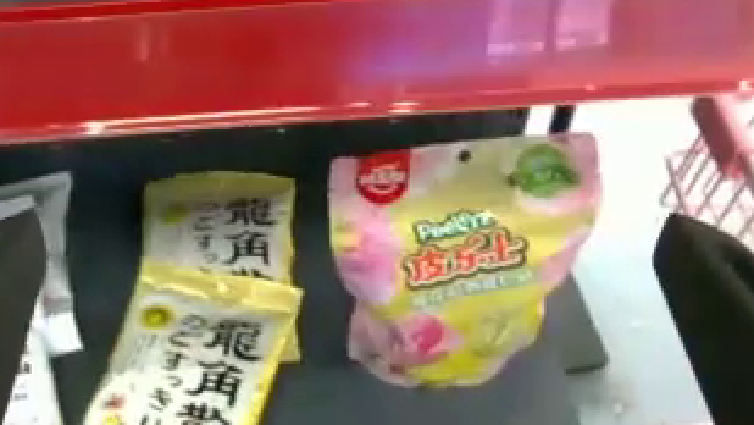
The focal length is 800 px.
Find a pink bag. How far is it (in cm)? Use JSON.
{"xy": [467, 255], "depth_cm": 51.8}
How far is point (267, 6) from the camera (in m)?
0.223
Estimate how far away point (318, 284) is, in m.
0.671
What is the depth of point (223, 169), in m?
0.708
